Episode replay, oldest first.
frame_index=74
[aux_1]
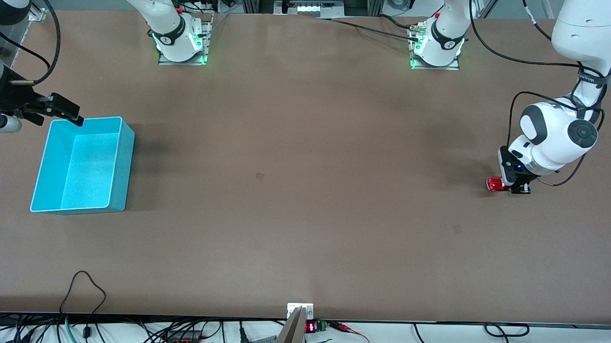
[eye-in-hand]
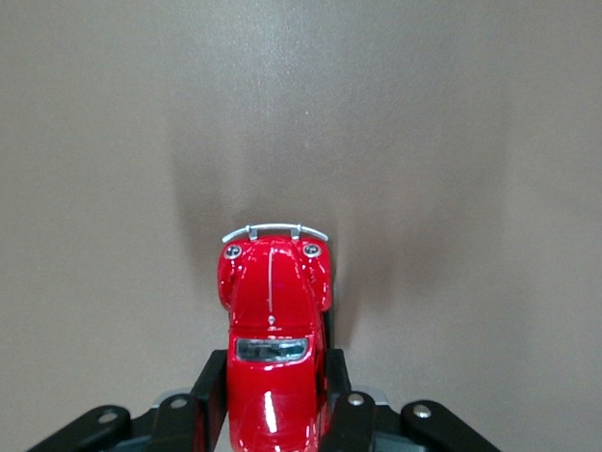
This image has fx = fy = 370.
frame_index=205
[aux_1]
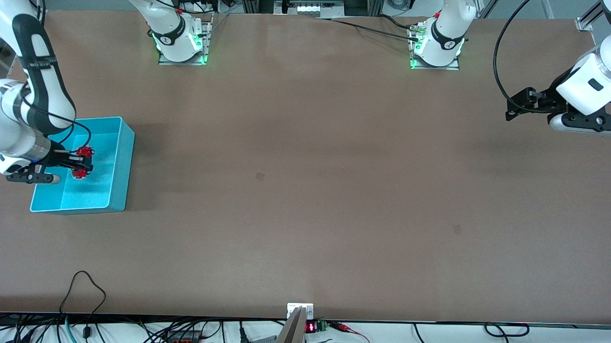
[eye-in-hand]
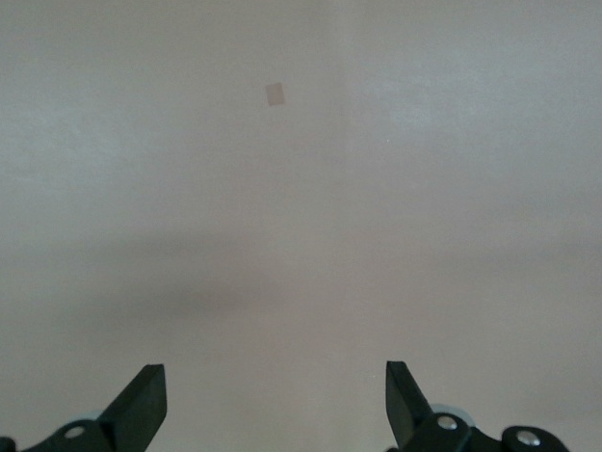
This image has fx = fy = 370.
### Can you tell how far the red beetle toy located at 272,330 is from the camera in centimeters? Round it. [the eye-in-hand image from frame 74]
13 centimeters.

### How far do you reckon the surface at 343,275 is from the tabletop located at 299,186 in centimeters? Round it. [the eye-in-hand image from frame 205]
15 centimeters.

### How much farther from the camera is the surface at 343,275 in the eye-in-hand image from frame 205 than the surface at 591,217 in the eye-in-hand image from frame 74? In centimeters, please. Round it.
44 centimeters.

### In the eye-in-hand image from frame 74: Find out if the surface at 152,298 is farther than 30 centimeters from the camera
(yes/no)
No.

